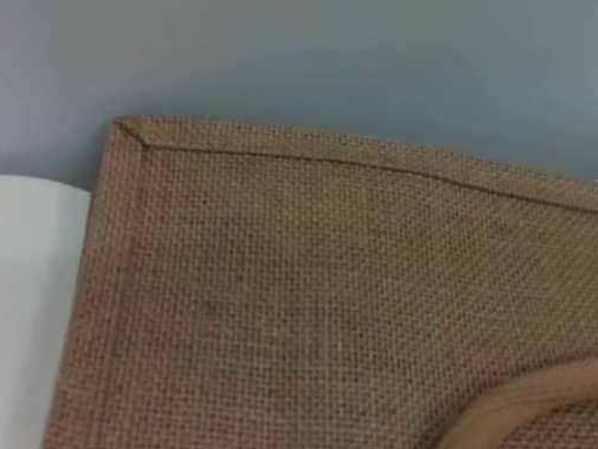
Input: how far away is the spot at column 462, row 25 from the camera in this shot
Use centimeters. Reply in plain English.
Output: From where the picture was taken, the spot at column 462, row 25 is about 25.6 centimeters away.
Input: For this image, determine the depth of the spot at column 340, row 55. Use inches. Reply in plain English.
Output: From the lens, the spot at column 340, row 55 is about 10.1 inches away.
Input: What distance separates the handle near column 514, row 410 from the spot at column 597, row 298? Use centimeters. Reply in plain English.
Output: A string stretched from the handle near column 514, row 410 to the spot at column 597, row 298 would measure 6.5 centimeters.
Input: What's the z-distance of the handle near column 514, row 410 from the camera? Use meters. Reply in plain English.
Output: From where the picture was taken, the handle near column 514, row 410 is about 0.209 meters away.
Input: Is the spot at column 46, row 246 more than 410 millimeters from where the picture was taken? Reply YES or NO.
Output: NO.
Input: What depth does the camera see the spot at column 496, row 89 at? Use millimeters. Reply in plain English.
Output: In camera coordinates, the spot at column 496, row 89 has a depth of 282 millimeters.
